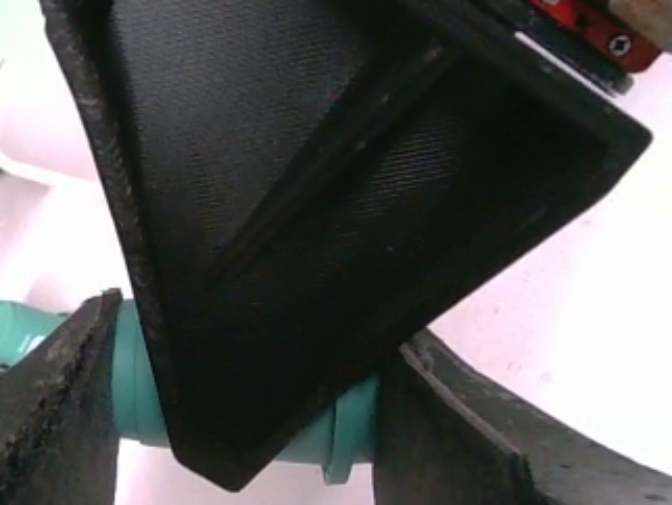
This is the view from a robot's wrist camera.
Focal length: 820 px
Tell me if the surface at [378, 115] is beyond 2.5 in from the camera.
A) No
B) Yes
B
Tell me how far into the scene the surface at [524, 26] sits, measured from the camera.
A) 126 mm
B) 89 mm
B
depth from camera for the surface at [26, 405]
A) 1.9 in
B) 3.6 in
B
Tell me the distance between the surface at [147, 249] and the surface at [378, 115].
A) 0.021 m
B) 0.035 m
B
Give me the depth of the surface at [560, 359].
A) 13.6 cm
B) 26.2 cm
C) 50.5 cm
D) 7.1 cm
B
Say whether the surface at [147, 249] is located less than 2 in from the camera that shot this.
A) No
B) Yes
A
